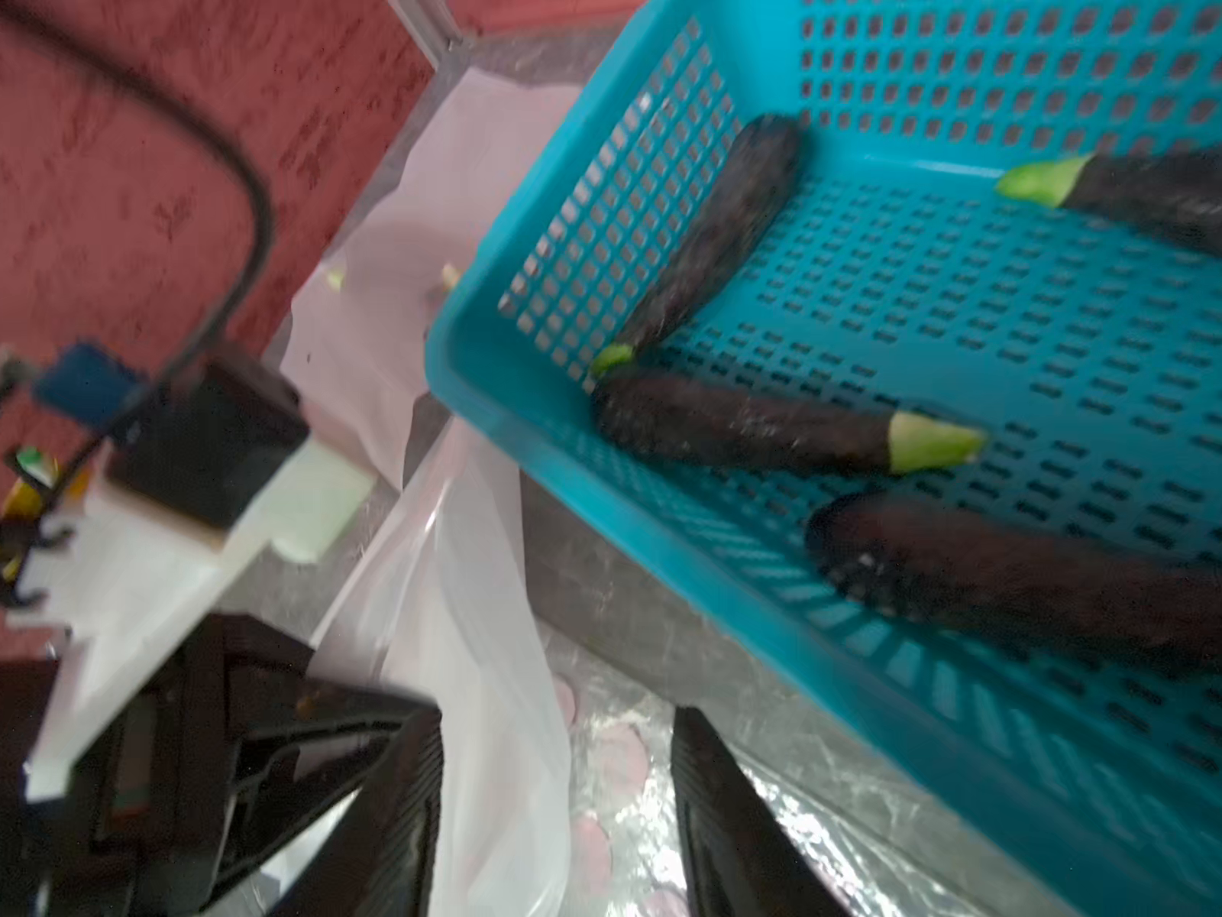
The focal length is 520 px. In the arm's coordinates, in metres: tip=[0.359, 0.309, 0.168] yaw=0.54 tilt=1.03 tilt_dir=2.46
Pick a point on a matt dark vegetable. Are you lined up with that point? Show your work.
Matt dark vegetable: pixel (919, 558)
Where the gripper would land, going straight down: (741, 739)
Gap right in the picture ≈ 0.075 m
Gap up in the picture ≈ 0.052 m
Picture right, in the arm's axes = (cos(yaw), sin(yaw)) = (cos(0.54), sin(0.54)) = (0.858, 0.514)
Picture up, in the arm's axes = (-sin(yaw), cos(yaw)) = (-0.514, 0.858)
Move = gap right · picture right + gap up · picture up = 0.075 · (0.858, 0.514) + 0.052 · (-0.514, 0.858) = (0.038, 0.083) m
Target = tip + move = (0.359, 0.309) + (0.038, 0.083) = (0.397, 0.392) m
Length of the move = √(0.038² + 0.083²) = 0.091 m
Lined up (within 0.02 m)? 0.091 ≥ 0.02, so no
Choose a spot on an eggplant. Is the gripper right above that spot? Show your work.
Eggplant: pixel (756, 183)
Where the gripper would land, going straight down: (741, 739)
Gap right in the picture ≈ 0.053 m
Gap up in the picture ≈ 0.228 m
Picture right, in the arm's axes = (cos(yaw), sin(yaw)) = (cos(0.54), sin(0.54)) = (0.858, 0.514)
Picture up, in the arm's axes = (-sin(yaw), cos(yaw)) = (-0.514, 0.858)
Move = gap right · picture right + gap up · picture up = 0.053 · (0.858, 0.514) + 0.228 · (-0.514, 0.858) = (-0.072, 0.223) m
Target = tip + move = (0.359, 0.309) + (-0.072, 0.223) = (0.287, 0.532) m
Length of the move = √((-0.072)² + 0.223²) = 0.234 m
Lined up (within 0.02 m)? 0.234 ≥ 0.02, so no
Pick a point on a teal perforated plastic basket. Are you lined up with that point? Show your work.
Teal perforated plastic basket: pixel (913, 291)
Where the gripper would land, going straight down: (741, 739)
Gap right in the picture ≈ 0.106 m
Gap up in the picture ≈ 0.172 m
Picture right, in the arm's axes = (cos(yaw), sin(yaw)) = (cos(0.54), sin(0.54)) = (0.858, 0.514)
Picture up, in the arm's axes = (-sin(yaw), cos(yaw)) = (-0.514, 0.858)
Move = gap right · picture right + gap up · picture up = 0.106 · (0.858, 0.514) + 0.172 · (-0.514, 0.858) = (0.003, 0.202) m
Target = tip + move = (0.359, 0.309) + (0.003, 0.202) = (0.362, 0.511) m
Length of the move = √(0.003² + 0.202²) = 0.202 m
Lined up (within 0.02 m)? 0.202 ≥ 0.02, so no
